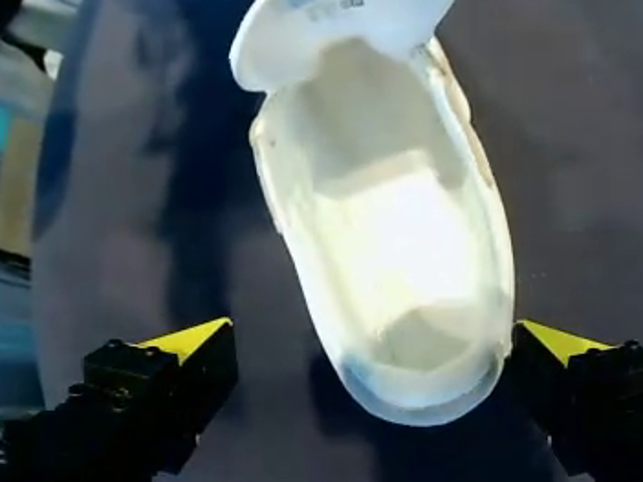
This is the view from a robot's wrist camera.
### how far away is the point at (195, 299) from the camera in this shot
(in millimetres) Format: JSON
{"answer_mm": 265}

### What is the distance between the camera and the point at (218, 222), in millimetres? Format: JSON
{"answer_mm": 270}

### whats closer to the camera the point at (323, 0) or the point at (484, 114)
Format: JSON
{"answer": "point at (323, 0)"}

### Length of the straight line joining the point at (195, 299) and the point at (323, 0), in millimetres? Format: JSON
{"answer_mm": 219}

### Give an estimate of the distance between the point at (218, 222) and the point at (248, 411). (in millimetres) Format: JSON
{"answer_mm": 132}

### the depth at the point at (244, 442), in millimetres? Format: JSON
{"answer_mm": 237}

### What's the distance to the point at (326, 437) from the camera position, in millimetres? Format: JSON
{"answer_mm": 223}

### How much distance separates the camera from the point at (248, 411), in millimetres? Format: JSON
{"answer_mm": 240}

